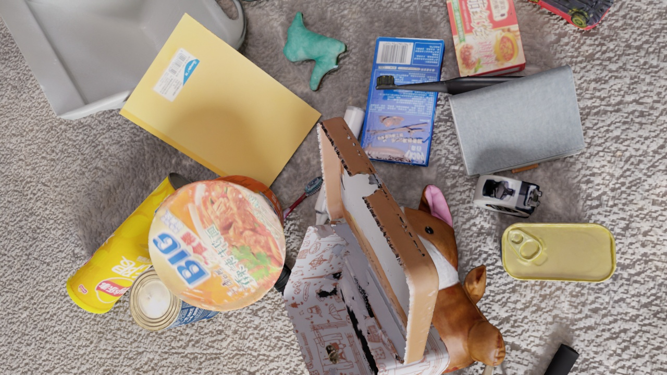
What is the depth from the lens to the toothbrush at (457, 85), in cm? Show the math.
Edges: (377, 77), (519, 78)
Actual span parallel to the image plane ~ 16.6 cm
Apparent span = sqrt((519 - 377)**2 + (78 - 77)**2) = 142 px
Focal length ~ 480 px
Distance = focal length * actual span / apparent span = 480 * 16.6 / 142 = 56.1 cm
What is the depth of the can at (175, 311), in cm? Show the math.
Edges: (142, 272), (210, 318)
Actual span parallel to the image plane ~ 10.3 cm
Apparent span = sqrt((210 - 142)**2 + (318 - 272)**2) = 82 px
Distance = focal length * actual span / apparent span = 480 * 10.3 / 82 = 60.3 cm
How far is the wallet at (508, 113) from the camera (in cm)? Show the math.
Edges: (457, 138), (578, 107)
Actual span parallel to the image plane ~ 14.2 cm
Apparent span = sqrt((578 - 457)**2 + (138 - 107)**2) = 125 px
Distance = focal length * actual span / apparent span = 480 * 14.2 / 125 = 54.5 cm
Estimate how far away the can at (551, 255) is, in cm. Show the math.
Edges: (501, 252), (615, 252)
Actual span parallel to the image plane ~ 12.0 cm
Apparent span = 615 - 501 = 114 px
Distance = focal length * actual span / apparent span = 480 * 12.0 / 114 = 50.5 cm
